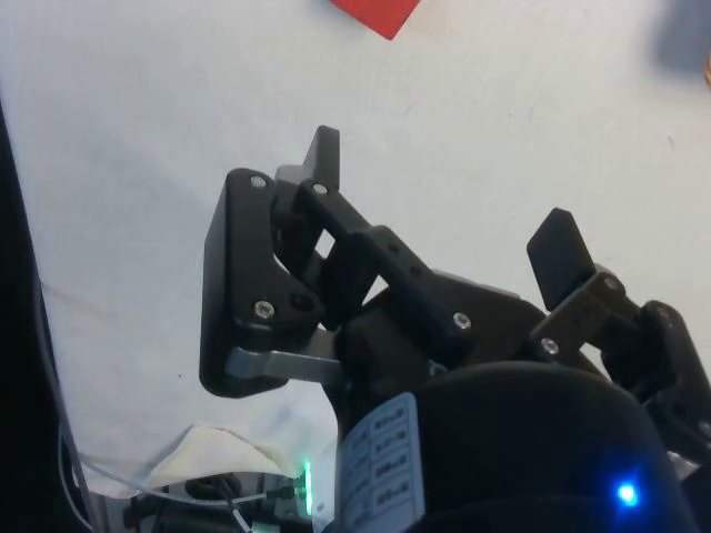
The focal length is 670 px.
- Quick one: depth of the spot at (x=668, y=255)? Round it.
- 0.67 metres.
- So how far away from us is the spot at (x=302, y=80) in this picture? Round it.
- 0.52 metres.
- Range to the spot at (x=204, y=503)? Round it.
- 0.86 metres.
